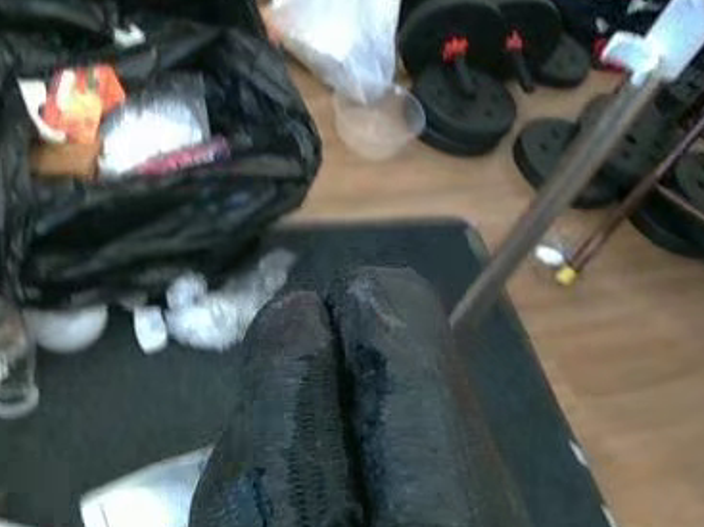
Q1. Can you estimate how far the open black rubbish bag seen at (114, 167) is from the surface at (236, 278)?
A1. My estimate is 228 mm.

Q2. Can you estimate how far the surface at (102, 503) is from the surface at (672, 512)?
A2. My estimate is 757 mm.

Q3. Can you estimate how far the surface at (534, 361) is from the surface at (106, 150)?
A3. My estimate is 702 mm.

Q4. Can you estimate how far the surface at (355, 426) is from the surface at (695, 520)?
A4. My estimate is 1196 mm.

Q5. How far is the open black rubbish bag seen at (114, 167) from where the picture was taken?
A5. Somewhere near 1009 mm.

Q6. What's the camera's distance to the surface at (102, 503)?
A6. It's roughly 883 mm from the lens.

